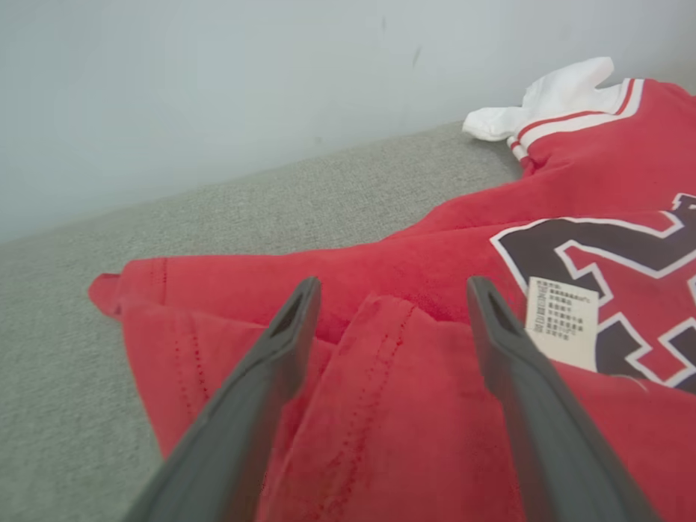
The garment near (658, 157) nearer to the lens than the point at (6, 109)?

yes

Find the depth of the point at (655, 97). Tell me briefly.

Approximately 230 mm.

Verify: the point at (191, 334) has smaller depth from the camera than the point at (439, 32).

yes

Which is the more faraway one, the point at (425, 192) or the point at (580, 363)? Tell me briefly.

the point at (425, 192)

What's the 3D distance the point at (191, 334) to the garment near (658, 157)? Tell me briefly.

Approximately 247 mm.

